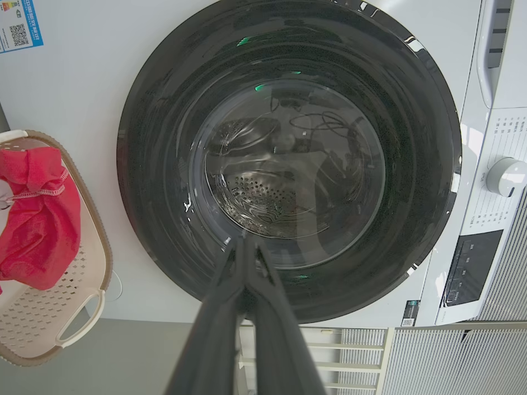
Q1. I'd like the distance from the camera to the control knob. I need it in cm. Roughly is fine.
A1. 35

Q2. Teleop here, how wide is the control knob so I can set the jaws? I need it in cm. Roughly is fine.
A2. 5

